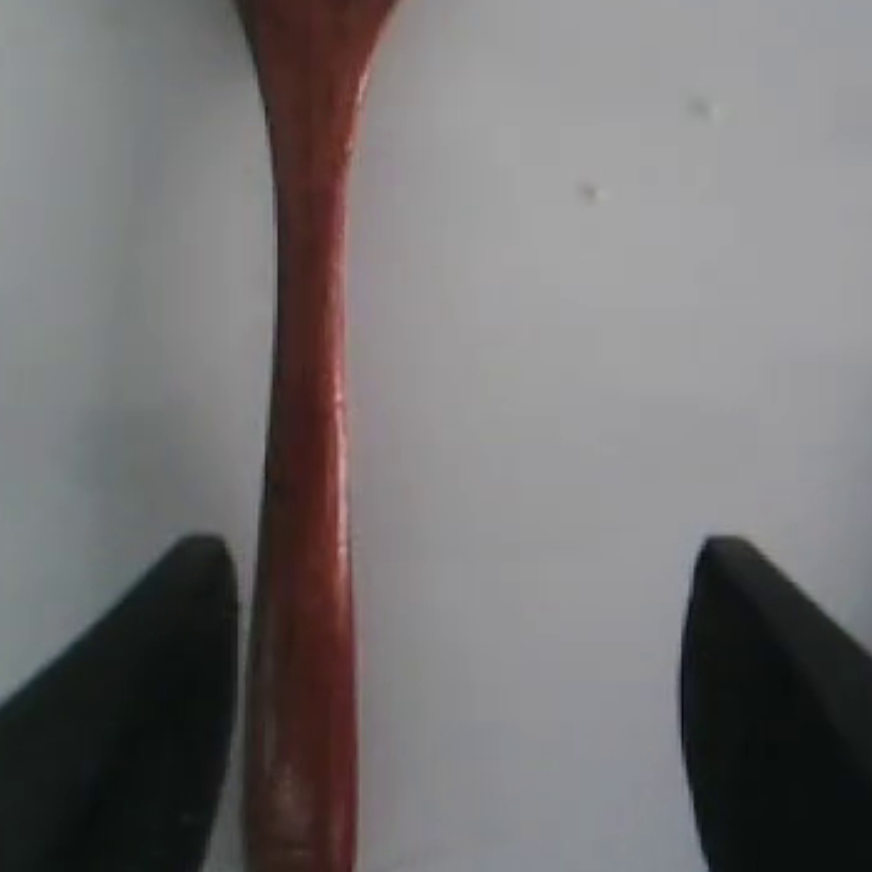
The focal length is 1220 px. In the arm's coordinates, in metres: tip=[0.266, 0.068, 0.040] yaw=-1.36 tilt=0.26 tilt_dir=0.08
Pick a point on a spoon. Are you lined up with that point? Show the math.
Spoon: pixel (310, 392)
Where the gripper would land: (454, 505)
Offset right in the image ≈ -0.019 m
Offset up in the image ≈ 0.018 m
Image right, in the arm's axes = (cos(yaw), sin(yaw)) = (cos(-1.36), sin(-1.36)) = (0.209, -0.978)
Image up, in the arm's axes = (-sin(yaw), cos(yaw)) = (0.978, 0.209)
Move = offset right × image right + offset up × image up = -0.019 × (0.209, -0.978) + 0.018 × (0.978, 0.209) = (0.014, 0.022) m
New position = tip + move = (0.266, 0.068) + (0.014, 0.022) = (0.280, 0.090) m
Length of the move = √(0.014² + 0.022²) = 0.026 m
Lined up (within 0.02 m)? 0.026 ≥ 0.02, so no
